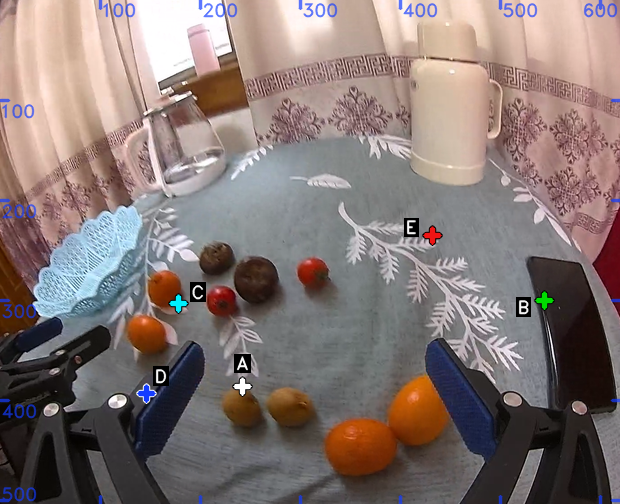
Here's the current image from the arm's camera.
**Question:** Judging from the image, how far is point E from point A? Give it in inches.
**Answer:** Approximately 9.3in.

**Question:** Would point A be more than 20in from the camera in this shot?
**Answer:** No.

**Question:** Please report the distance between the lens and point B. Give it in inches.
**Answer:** Approximately 6.9in.

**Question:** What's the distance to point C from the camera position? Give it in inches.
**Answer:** Approximately 10.7in.

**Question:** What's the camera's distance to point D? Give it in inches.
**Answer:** Approximately 2.7in.

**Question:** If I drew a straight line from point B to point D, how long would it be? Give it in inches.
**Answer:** Approximately 11.1in.

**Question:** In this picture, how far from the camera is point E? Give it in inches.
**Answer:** Approximately 10.9in.

